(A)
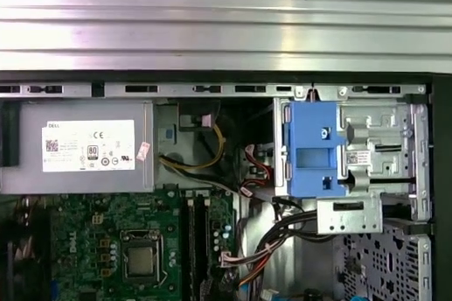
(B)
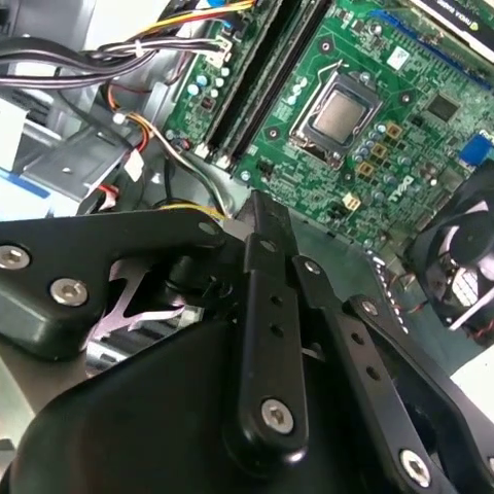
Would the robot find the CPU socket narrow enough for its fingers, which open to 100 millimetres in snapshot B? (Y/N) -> Y
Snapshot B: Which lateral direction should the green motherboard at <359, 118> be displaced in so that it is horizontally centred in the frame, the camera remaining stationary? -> left
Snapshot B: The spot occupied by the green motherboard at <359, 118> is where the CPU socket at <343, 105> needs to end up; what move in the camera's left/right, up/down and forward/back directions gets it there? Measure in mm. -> right by 14 millimetres, then down by 9 millimetres, then forward by 5 millimetres
